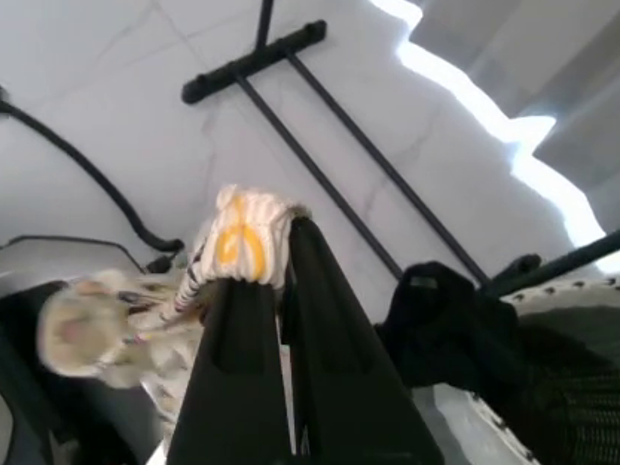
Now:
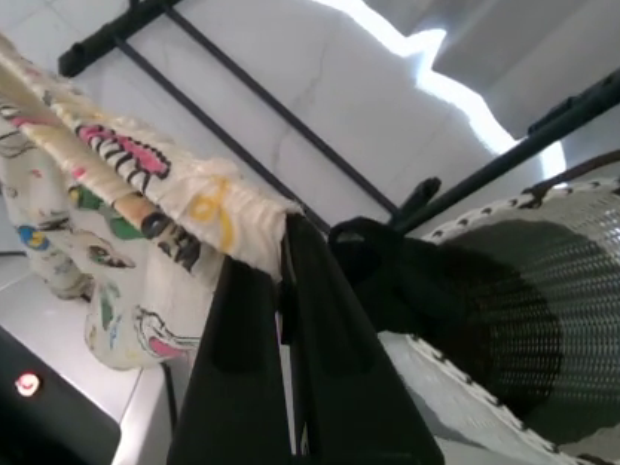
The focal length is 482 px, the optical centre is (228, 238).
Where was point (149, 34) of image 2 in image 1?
[268, 75]
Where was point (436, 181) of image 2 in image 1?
[536, 259]
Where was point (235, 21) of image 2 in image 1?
[352, 73]
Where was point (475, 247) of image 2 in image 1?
[566, 331]
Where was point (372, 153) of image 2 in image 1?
[470, 219]
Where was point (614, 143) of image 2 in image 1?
out of view
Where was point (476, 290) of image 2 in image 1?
[565, 381]
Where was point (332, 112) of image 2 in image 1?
[434, 172]
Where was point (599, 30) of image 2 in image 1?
out of view
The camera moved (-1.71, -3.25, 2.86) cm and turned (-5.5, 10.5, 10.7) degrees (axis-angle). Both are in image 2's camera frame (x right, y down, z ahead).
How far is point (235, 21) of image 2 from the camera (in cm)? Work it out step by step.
In image 1: (352, 73)
Lens distortion: small
With the camera's turn undone = (352, 73) rotated by (5.5, -10.5, -10.7) degrees = (227, 12)
Disparity in y = 12 − 21 = -9 px, too small to triangulate
Estimated depth ≈ 109.3 cm
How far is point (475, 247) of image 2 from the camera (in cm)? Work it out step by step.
In image 1: (566, 331)
Lens distortion: too large to triangulate
Estimated depth ≈ 82.1 cm
